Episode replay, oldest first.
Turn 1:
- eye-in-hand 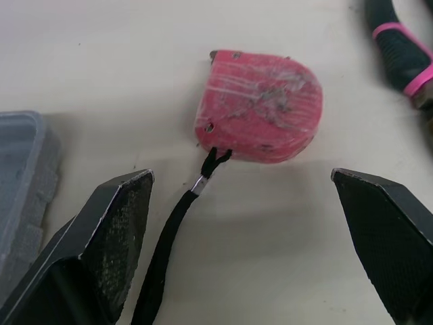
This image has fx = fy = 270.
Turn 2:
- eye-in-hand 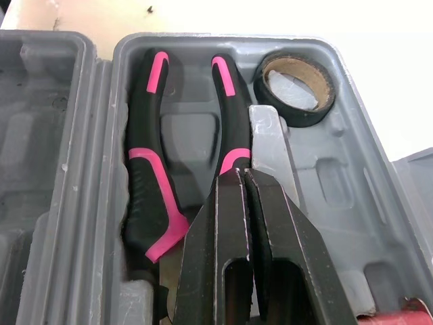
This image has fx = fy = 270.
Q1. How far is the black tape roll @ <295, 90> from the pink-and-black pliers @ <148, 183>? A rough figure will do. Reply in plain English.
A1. Approximately 85 mm.

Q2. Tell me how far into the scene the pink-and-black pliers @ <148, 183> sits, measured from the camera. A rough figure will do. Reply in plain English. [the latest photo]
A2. I'd estimate 96 mm.

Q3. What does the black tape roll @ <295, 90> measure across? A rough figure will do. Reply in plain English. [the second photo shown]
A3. About 39 mm.

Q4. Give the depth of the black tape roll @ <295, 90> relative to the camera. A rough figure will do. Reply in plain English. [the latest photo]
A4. Estimated at 132 mm.

